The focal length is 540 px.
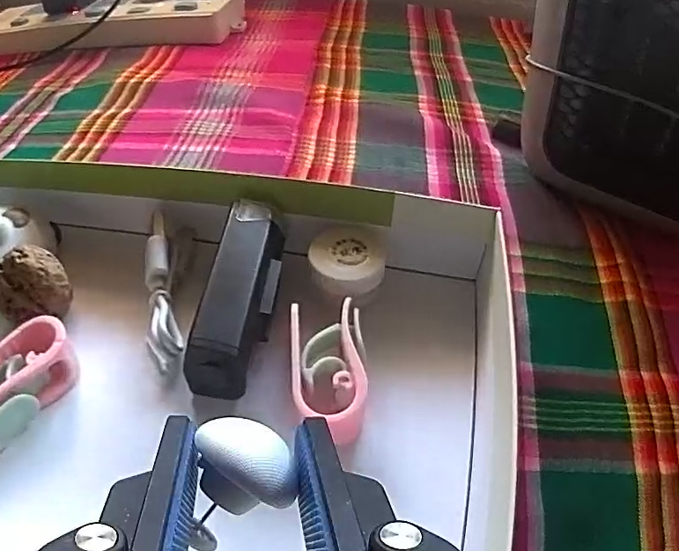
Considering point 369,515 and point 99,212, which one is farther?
point 99,212

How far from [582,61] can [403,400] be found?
0.516 feet

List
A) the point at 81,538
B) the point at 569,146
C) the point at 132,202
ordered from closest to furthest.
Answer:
1. the point at 81,538
2. the point at 132,202
3. the point at 569,146

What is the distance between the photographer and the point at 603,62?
19.7 centimetres

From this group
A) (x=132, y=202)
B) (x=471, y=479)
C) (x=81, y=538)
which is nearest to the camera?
(x=81, y=538)

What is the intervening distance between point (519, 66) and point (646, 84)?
19.2 centimetres

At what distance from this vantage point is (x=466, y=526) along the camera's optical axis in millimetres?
137

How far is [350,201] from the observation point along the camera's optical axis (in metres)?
0.19

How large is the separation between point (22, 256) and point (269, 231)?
0.282ft

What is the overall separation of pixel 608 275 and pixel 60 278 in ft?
0.71

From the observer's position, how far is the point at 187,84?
0.31 meters

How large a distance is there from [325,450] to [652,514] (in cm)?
11.9

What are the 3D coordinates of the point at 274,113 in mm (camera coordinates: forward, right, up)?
(291, -34, 90)

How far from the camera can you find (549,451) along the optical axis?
157 millimetres

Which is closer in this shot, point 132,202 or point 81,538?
point 81,538

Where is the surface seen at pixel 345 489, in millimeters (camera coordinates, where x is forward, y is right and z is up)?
(92, 2, -38)

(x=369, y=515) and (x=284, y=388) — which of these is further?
(x=284, y=388)

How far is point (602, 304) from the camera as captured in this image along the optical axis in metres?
0.20

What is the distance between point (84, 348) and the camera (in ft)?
0.57

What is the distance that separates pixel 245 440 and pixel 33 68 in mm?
393

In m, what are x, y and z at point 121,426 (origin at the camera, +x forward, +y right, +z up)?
(0.153, -0.066, -0.047)

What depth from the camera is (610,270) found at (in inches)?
8.50

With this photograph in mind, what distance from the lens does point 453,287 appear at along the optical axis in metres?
0.20
